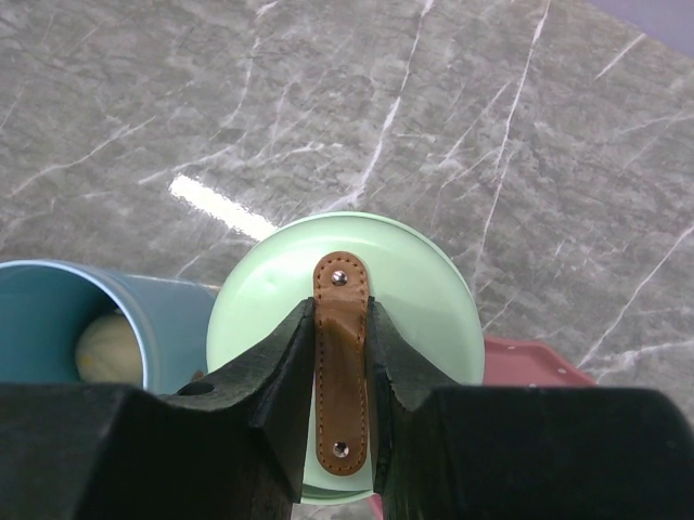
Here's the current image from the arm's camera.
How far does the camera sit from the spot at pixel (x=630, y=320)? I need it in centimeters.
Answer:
35.5 centimetres.
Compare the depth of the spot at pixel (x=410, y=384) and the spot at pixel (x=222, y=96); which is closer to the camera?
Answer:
The spot at pixel (x=410, y=384).
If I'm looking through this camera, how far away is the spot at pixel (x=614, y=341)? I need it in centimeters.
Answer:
35.3 centimetres.
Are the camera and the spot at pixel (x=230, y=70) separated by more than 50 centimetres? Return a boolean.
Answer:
False
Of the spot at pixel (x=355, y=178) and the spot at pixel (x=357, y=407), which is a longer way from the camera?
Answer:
The spot at pixel (x=355, y=178).
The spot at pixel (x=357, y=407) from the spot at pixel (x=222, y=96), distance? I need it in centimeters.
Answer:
30.3 centimetres.
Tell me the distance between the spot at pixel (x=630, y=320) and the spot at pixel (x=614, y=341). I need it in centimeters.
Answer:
2.4 centimetres.
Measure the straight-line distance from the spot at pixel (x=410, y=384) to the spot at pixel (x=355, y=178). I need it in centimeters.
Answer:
29.2 centimetres.
